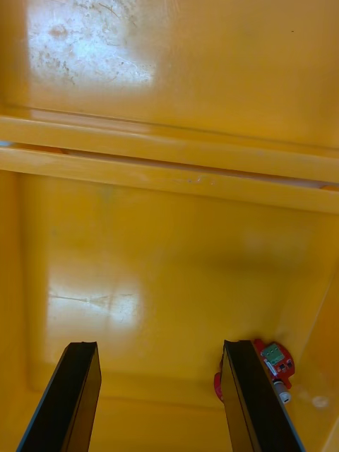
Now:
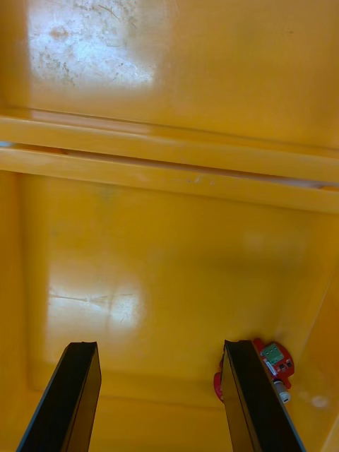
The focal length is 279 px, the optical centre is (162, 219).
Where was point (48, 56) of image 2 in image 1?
[48, 55]
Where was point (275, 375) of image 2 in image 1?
[275, 375]
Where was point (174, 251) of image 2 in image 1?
[175, 251]
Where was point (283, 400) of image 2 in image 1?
[283, 400]
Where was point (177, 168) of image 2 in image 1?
[178, 168]
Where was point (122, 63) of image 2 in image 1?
[122, 62]
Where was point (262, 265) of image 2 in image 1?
[262, 265]
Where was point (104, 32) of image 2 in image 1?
[105, 30]
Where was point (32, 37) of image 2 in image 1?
[31, 36]
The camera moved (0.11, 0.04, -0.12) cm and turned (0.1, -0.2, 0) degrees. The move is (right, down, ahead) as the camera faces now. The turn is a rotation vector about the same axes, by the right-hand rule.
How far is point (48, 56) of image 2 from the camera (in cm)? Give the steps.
Match in image 1: (48, 55)
Lens distortion: small
Without the rotation = (48, 55) rotated by (-0.1, 0.2, 0) degrees = (49, 56)
Shift in x = 49 − 48 = 1 px, too small to triangulate
Depth by eye ≈ 21.0 cm
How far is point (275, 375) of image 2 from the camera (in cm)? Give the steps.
Match in image 1: (275, 375)
Lens distortion: small
Without the rotation = (275, 375) rotated by (-0.1, 0.2, 0) degrees = (276, 376)
Shift in x = 276 − 275 = 1 px, too small to triangulate
Depth by eye ≈ 30.2 cm
